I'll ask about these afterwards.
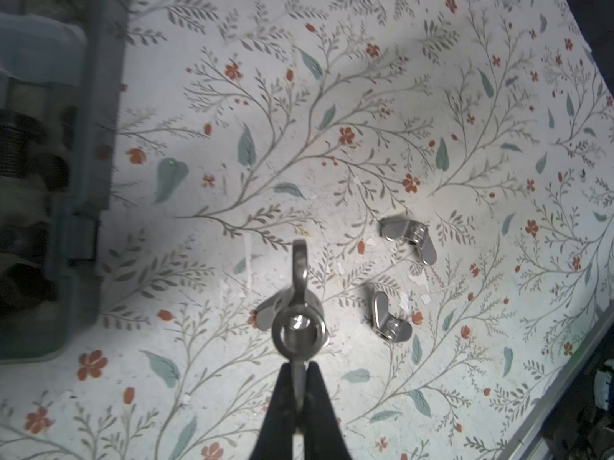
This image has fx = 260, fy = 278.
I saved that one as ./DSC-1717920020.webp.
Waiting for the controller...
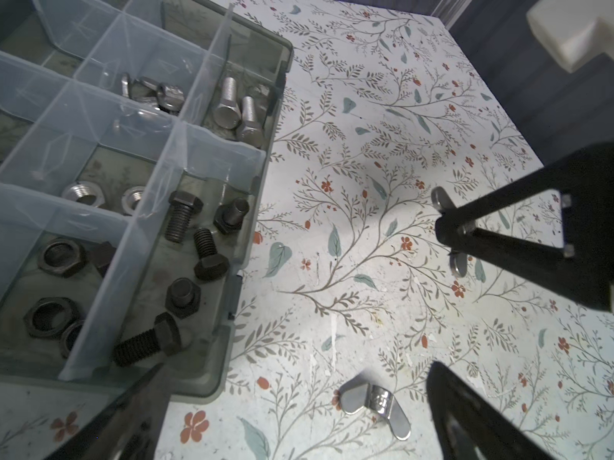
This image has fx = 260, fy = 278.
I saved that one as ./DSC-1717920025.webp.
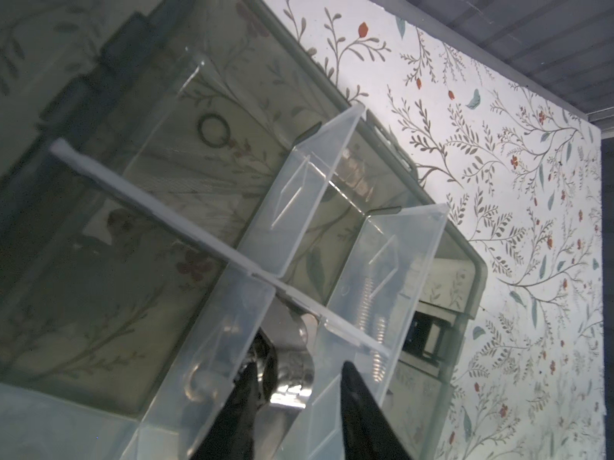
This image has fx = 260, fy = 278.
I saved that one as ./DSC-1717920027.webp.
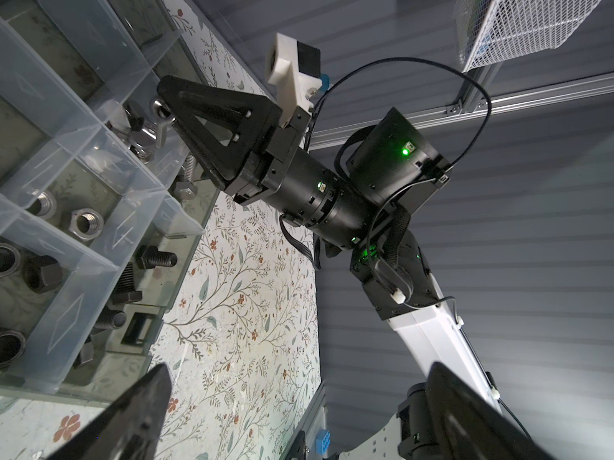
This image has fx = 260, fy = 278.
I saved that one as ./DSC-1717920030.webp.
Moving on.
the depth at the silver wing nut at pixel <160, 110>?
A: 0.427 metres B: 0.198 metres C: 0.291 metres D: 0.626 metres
B
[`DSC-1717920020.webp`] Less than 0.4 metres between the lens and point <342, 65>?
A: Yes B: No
A
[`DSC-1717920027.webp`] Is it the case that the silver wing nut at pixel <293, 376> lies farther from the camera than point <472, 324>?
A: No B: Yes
A
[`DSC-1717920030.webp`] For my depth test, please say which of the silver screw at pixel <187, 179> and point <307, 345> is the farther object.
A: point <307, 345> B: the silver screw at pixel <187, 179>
A
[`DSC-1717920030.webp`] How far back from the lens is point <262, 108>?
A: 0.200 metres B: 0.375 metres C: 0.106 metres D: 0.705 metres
A
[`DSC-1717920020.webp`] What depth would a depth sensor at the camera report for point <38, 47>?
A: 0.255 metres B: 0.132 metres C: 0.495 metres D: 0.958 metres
B
